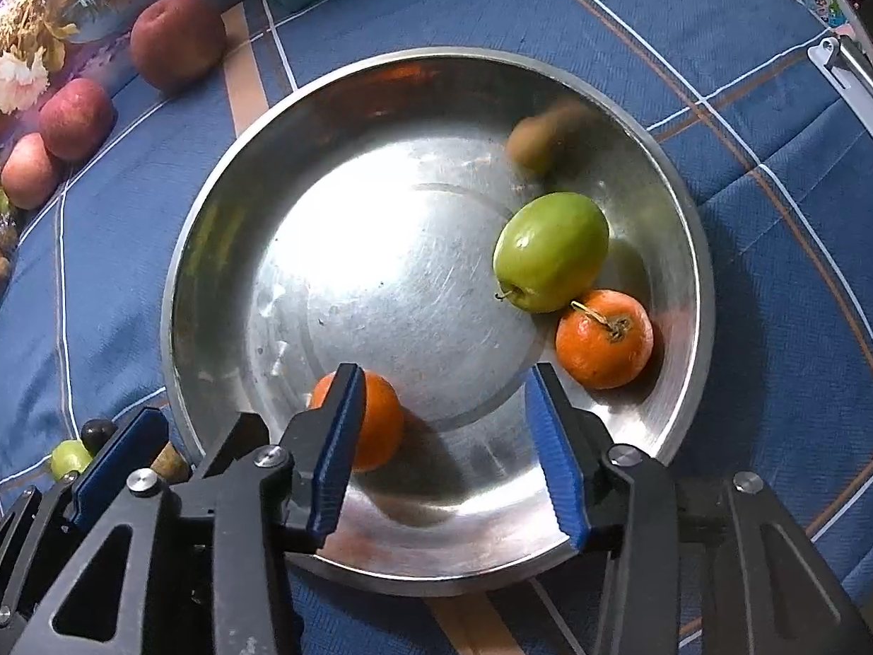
Check whether the width of the blurred kiwi at (x=533, y=142) is under 1 centimetre. Return a boolean. false
Looking at this photo, what's the depth of the steel bowl at (x=190, y=230)? The steel bowl at (x=190, y=230) sits about 18.6 centimetres away.
What distance is the green apple at (x=551, y=248) from the camera at? Close to 14.7 centimetres.
